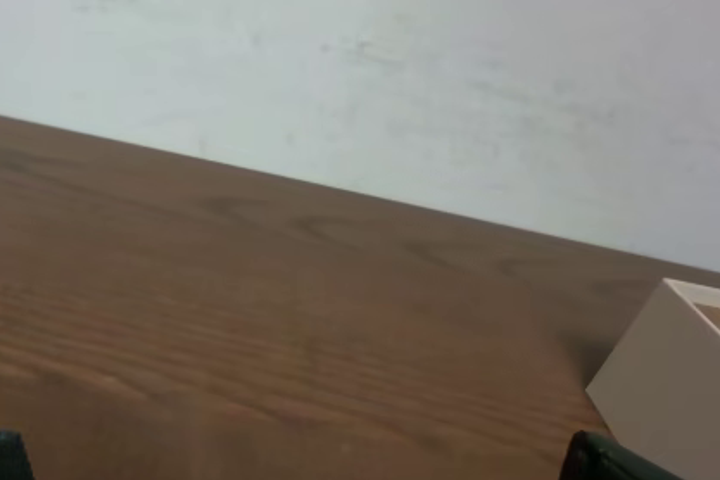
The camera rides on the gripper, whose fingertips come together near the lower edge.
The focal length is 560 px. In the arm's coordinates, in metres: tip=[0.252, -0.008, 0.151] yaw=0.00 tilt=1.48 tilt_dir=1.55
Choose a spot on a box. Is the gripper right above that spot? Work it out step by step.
Box: pixel (698, 411)
Where the gripper would land: below the image
Offset right in the image: about 0.265 m
Offset up in the image: about 0.161 m
Image right, in the arm's axes = (cos(yaw), sin(yaw)) = (cos(0.00), sin(0.00)) = (1.000, 0.000)
Image up, in the arm's axes = (-sin(yaw), cos(yaw)) = (0.000, 1.000)
Move = offset right * image right + offset up * image up = 0.265 * (1.000, 0.000) + 0.161 * (0.000, 1.000) = (0.265, 0.161) m
New position = tip + move = (0.252, -0.008) + (0.265, 0.161) = (0.517, 0.153) m
Distance to move = sqrt(0.265^2 + 0.161^2) = 0.310 m
Lined up (within 0.02 m)? 0.310 >= 0.02, so no
